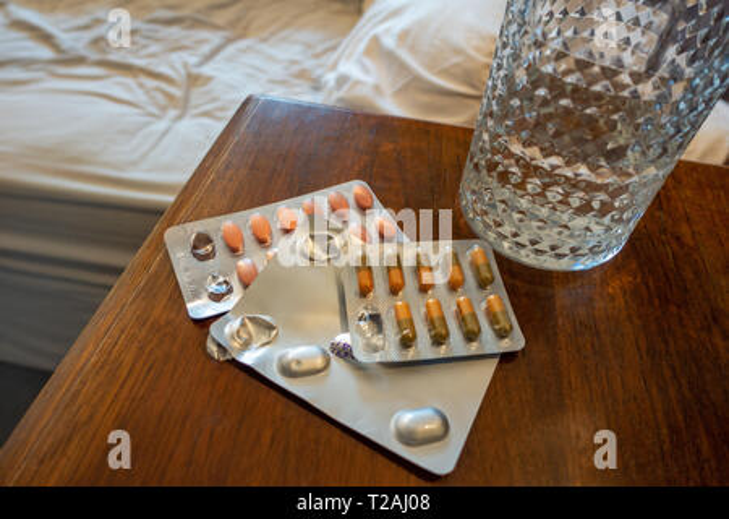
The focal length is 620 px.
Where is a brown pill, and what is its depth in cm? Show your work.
Position in the image: (436, 321)
Edge pixels: (431, 297), (441, 343)
Span in pixels = sqrt((441 - 431)**2 + (343 - 297)**2) = 47 px
Real span ~ 1.7 cm
Depth = focal length * real span / span in pixels = 620 * 1.7 / 47 = 22.4 cm
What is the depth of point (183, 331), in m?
0.233
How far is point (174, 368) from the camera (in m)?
0.223
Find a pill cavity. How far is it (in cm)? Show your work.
Position in the image: (420, 425)
Edge pixels: (392, 427), (449, 425)
Span in pixels = sqrt((449 - 392)**2 + (427 - 425)**2) = 57 px
Real span ~ 1.9 cm
Depth = focal length * real span / span in pixels = 620 * 1.9 / 57 = 20.7 cm
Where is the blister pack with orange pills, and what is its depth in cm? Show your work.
Position in the image: (268, 237)
Edge pixels: (175, 273), (381, 205)
Span in pixels = sqrt((381 - 175)**2 + (273 - 205)**2) = 217 px
Real span ~ 9.1 cm
Depth = focal length * real span / span in pixels = 620 * 9.1 / 217 = 26.0 cm
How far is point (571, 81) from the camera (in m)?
0.222
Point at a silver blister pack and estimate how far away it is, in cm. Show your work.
Position in the image: (344, 383)
Edge pixels: (240, 302), (467, 435)
Span in pixels = sqrt((467 - 240)**2 + (435 - 302)**2) = 263 px
Real span ~ 9.5 cm
Depth = focal length * real span / span in pixels = 620 * 9.5 / 263 = 22.4 cm
